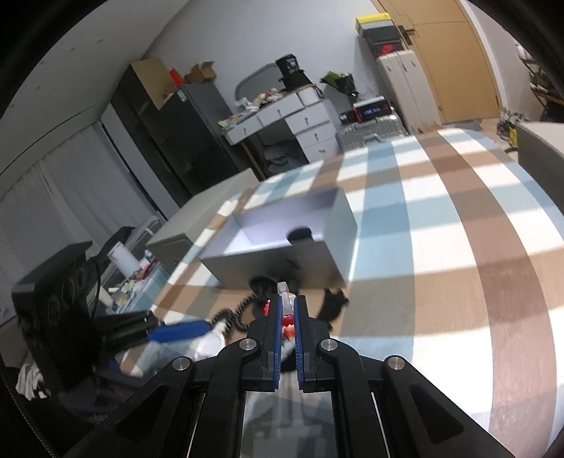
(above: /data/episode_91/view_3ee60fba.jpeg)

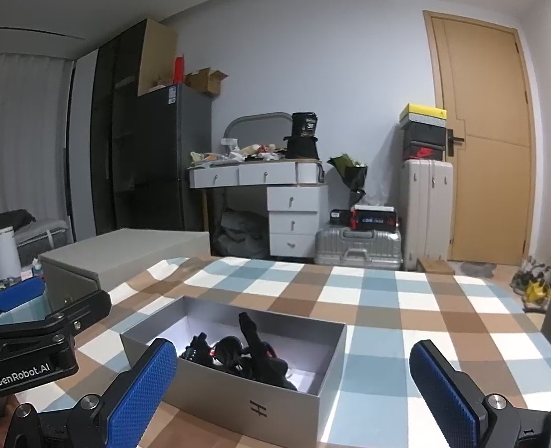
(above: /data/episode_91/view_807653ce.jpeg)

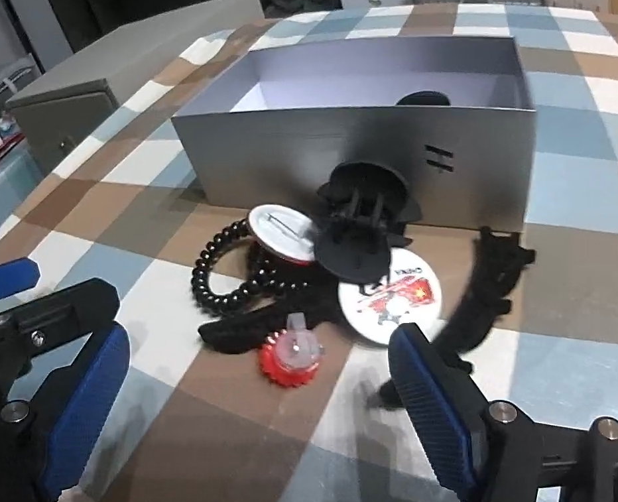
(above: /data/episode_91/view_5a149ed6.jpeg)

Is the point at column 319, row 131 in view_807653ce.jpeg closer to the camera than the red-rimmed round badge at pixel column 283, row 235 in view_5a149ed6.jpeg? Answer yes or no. no
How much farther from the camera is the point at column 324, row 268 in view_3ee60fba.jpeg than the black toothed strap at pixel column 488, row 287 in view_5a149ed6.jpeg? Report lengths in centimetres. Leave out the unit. 4.6
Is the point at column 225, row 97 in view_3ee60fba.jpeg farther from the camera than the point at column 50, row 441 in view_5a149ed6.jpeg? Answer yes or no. yes
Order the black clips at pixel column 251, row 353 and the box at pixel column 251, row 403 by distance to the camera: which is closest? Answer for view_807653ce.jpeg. box
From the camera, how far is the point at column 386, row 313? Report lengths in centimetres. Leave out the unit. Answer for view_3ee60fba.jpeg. 16.1
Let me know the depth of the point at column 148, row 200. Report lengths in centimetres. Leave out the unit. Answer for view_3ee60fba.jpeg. 283.4
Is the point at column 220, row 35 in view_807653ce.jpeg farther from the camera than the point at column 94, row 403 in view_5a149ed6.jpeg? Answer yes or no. yes
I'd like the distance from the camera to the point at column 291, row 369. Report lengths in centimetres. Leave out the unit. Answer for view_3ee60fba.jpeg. 15.9
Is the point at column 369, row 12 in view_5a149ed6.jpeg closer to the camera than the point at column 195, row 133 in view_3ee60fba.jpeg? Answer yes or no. yes
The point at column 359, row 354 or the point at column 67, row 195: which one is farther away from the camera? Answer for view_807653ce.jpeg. point at column 67, row 195
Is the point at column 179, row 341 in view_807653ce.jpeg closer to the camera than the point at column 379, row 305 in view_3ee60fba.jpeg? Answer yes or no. no
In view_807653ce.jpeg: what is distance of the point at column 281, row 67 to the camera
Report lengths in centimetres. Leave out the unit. 206.8
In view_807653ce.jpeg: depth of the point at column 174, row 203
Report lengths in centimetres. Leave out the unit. 202.4
